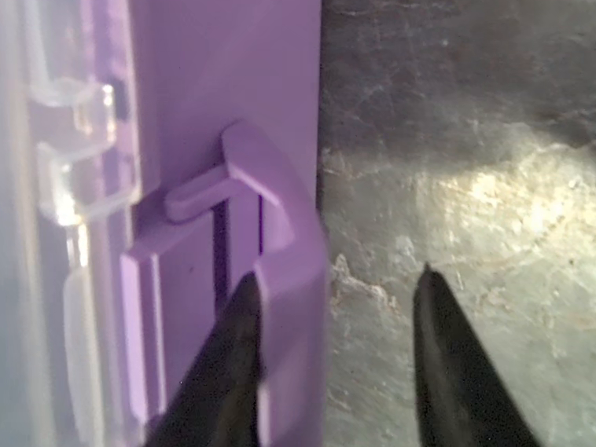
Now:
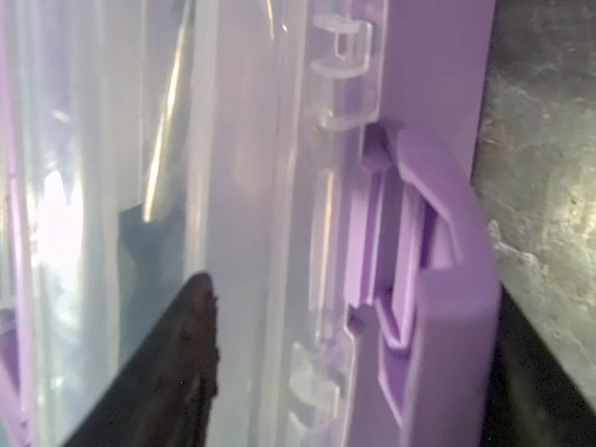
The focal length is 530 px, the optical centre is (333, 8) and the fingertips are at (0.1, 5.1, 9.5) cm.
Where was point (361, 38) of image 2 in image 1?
[97, 106]
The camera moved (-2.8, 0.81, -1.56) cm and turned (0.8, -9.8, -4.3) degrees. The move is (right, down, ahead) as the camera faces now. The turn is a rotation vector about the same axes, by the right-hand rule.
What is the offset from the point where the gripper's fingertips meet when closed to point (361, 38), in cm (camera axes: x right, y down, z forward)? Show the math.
Match in image 1: (97, 106)
Lens distortion: small
Corrected for the turn = (97, 106) rotated by (-0.8, 9.8, 4.3) degrees = (192, 94)
Shift in x = 192 − 361 = -169 px
Pixels from centre = 192 − 333 = -141 px
Depth = (focal length × move right − pixels from centre × move ahead) / shift = (530 × (-2.8) − (-141) × (-1.56)) / (-169) = (-1484 − 219.96) / (-169) = -1703.96 / (-169) = 10.1 cm
Right of the camera = (x − centre x) × depth / focal length = (361 − 333) × 10.1 / 530 = 0.5 cm
Down from the camera = (y − centre y) × depth / focal length = (38 − 8) × 10.1 / 530 = 0.6 cm
From the fingertips = (right, down, depth) − fingertips = (0.5, 0.6, 10.1) − (0.1, 5.1, 9.5) = (0.4, -4.5, 0.6) cm
Would the fingertips close on that exact spot? no
